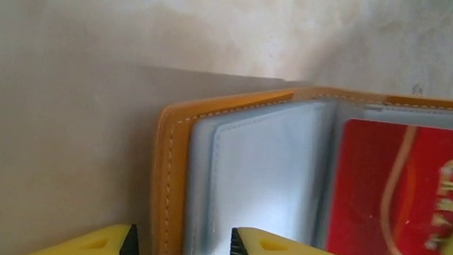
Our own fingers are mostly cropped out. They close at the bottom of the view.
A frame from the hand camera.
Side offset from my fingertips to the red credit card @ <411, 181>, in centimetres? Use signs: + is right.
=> +6.7
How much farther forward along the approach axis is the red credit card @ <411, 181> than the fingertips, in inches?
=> 0.7
